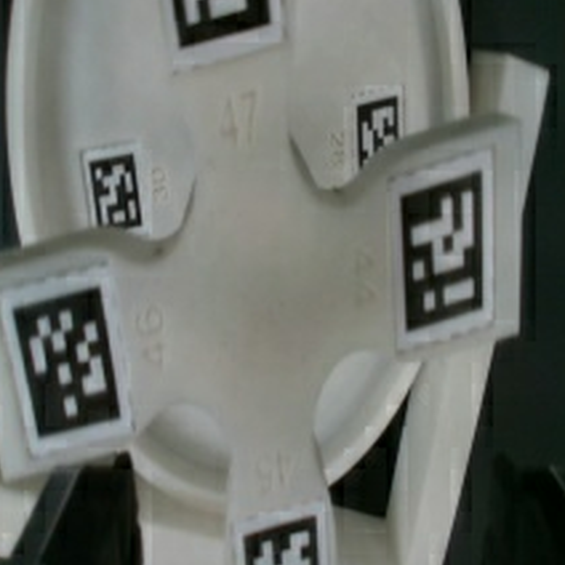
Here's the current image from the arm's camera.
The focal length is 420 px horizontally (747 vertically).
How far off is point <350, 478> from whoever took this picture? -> 24.3 cm
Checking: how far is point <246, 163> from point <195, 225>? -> 1.4 cm
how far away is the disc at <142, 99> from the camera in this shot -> 19.0 cm
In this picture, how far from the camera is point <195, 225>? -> 9.4 cm
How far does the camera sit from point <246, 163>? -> 9.2 cm
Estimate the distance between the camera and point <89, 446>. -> 10.1 cm
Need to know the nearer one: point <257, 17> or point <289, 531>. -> point <257, 17>
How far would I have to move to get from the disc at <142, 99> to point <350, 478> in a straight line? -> 15.9 cm
